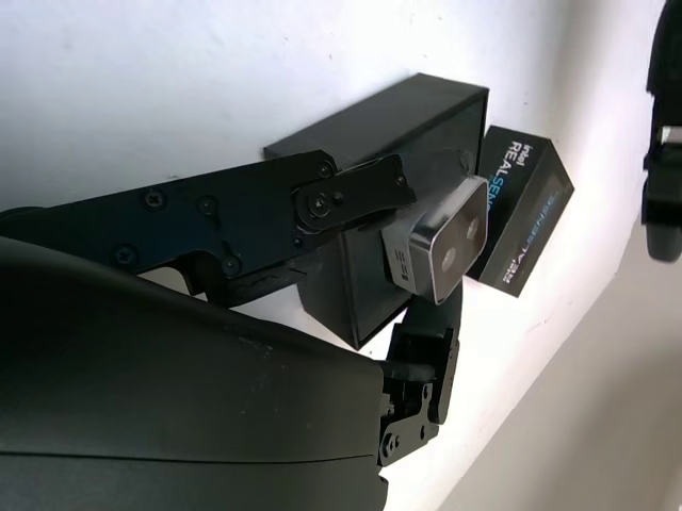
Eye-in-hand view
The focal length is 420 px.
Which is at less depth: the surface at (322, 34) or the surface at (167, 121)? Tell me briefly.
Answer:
Closer: the surface at (167, 121)
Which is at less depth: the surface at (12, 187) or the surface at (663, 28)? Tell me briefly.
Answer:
Closer: the surface at (12, 187)
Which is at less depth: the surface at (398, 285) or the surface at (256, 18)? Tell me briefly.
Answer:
Closer: the surface at (256, 18)
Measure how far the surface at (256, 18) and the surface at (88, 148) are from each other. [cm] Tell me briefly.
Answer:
Roughly 6.4 cm in a straight line.
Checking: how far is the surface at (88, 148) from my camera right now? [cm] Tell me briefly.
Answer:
Approximately 11.3 cm.
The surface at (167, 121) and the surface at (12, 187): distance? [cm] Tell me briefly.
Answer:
It's about 4.3 cm.
